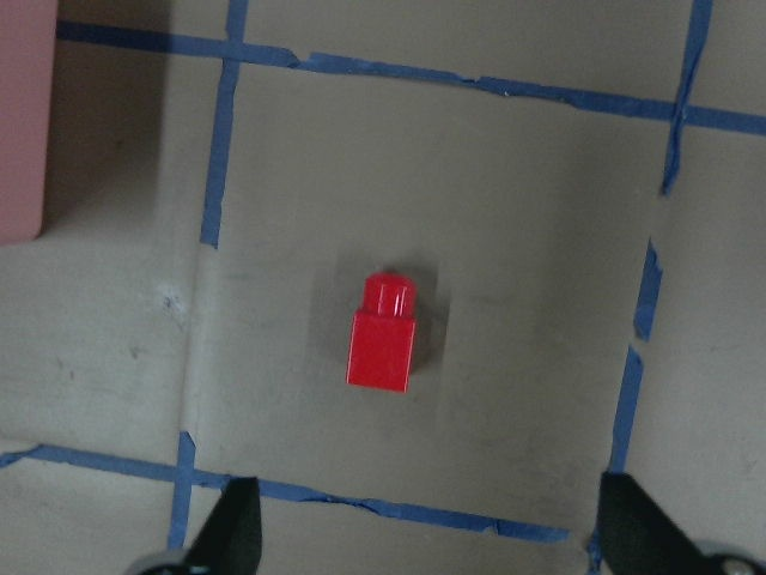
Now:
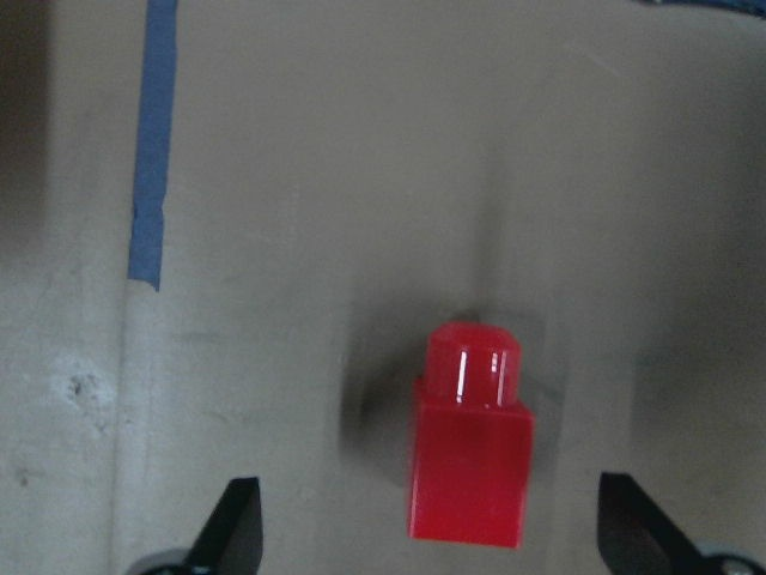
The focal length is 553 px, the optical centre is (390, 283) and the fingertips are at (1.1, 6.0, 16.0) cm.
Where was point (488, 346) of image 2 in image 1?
[396, 285]
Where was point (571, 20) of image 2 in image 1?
[456, 104]
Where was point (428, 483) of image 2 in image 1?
[357, 354]
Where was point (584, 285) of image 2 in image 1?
[461, 256]
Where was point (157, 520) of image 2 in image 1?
[209, 381]
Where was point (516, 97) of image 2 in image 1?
[423, 148]
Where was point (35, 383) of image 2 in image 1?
[144, 299]
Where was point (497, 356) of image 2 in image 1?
[400, 290]
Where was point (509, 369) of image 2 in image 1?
[406, 298]
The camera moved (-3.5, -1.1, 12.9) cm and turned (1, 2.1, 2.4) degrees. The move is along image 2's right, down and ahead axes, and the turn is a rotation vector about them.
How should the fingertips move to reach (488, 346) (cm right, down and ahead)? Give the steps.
Match in image 1: (396, 285)
Lens distortion: small
Corrected for the turn = (396, 285) rotated by (-1, -2.1, -2.4) degrees = (376, 295)
Parallax in x = 376 − 488 = -112 px
Pixels from centre = 376 − 390 = -14 px
Depth = (focal length × move right − pixels from centre × move ahead) / parallax = (553 × (-3.5) − (-14) × 12.9) / (-112) = (-1935.5 − (-180.6)) / (-112) = -1754.9 / (-112) = 15.7 cm
Right of the camera = (x − centre x) × depth / focal length = (488 − 390) × 15.7 / 553 = 2.8 cm
Down from the camera = (y − centre y) × depth / focal length = (346 − 283) × 15.7 / 553 = 1.8 cm
Offset = (right, down, depth) − fingertips = (2.8, 1.8, 15.7) − (1.1, 6.0, 16.0) = (1.7, -4.2, -0.3) cm
Between the fingers? no
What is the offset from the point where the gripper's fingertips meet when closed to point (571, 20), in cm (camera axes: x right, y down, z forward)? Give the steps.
Match in image 1: (456, 104)
Lens distortion: small
Corrected for the turn = (456, 104) rotated by (-1, -2.1, -2.4) degrees = (428, 113)
Parallax in x = 428 − 571 = -143 px
Pixels from centre = 428 − 390 = 38 px
Depth = (focal length × move right − pixels from centre × move ahead) / parallax = (553 × (-3.5) − 38 × 12.9) / (-143) = (-1935.5 − 490.2) / (-143) = -2425.7 / (-143) = 17.0 cm
Right of the camera = (x − centre x) × depth / focal length = (571 − 390) × 17.0 / 553 = 5.6 cm
Down from the camera = (y − centre y) × depth / focal length = (20 − 283) × 17.0 / 553 = -8.1 cm
Offset = (right, down, depth) − fingertips = (5.6, -8.1, 17.0) − (1.1, 6.0, 16.0) = (4.5, -14.1, 1.0) cm
Between the fingers? no
